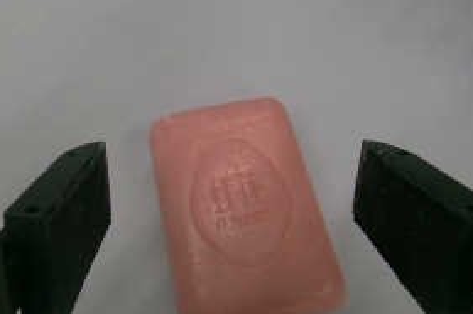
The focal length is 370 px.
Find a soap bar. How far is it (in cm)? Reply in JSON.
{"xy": [252, 257], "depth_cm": 11.4}
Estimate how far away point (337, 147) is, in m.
0.16
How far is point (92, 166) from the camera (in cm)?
8.8
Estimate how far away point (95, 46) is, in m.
0.18
